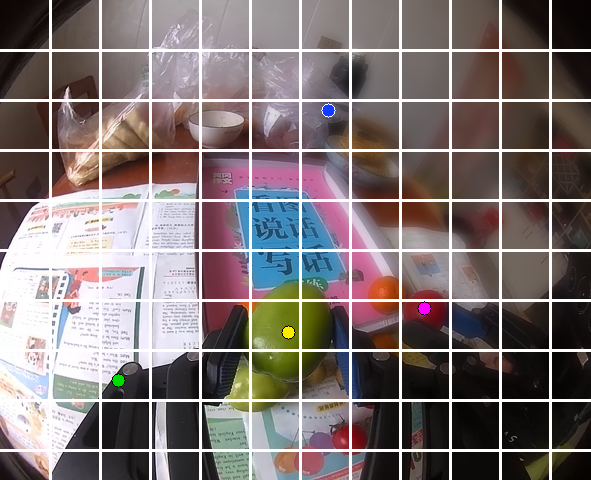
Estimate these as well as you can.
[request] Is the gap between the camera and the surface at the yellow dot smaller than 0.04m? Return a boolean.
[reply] False
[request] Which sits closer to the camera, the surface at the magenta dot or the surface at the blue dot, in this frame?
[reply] surface at the magenta dot
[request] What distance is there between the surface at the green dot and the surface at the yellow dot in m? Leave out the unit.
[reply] 0.073
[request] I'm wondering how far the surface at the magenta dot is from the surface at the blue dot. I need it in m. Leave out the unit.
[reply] 0.420
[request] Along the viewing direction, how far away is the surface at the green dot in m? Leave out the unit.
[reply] 0.055
